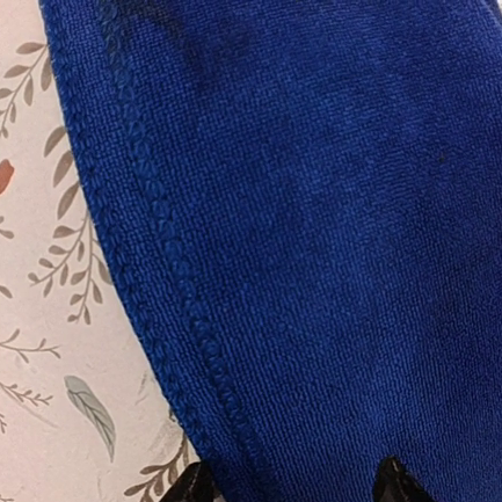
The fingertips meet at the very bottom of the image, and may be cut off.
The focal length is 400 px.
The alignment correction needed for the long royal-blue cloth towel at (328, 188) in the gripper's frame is 0.8 cm to the right and 6.7 cm up.
